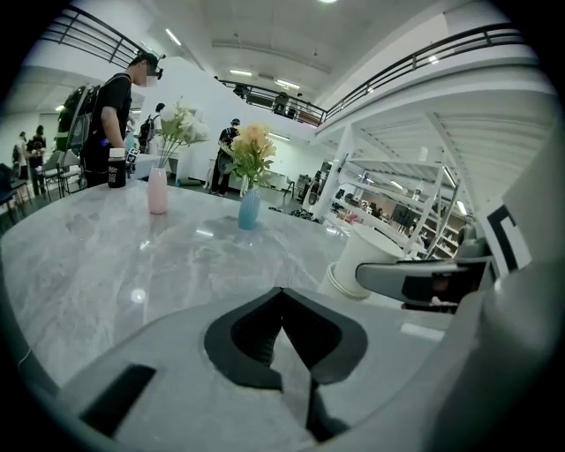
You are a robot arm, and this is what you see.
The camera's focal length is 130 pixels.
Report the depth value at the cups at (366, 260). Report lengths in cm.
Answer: 12.7cm.
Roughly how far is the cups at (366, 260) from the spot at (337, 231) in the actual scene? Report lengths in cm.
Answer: 56.0cm.
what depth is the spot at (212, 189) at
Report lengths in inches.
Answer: 109.7in.
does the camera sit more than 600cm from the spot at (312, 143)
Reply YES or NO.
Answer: NO.
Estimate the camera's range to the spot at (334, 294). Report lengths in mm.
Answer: 158mm.
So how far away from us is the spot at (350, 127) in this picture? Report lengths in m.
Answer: 2.304m.
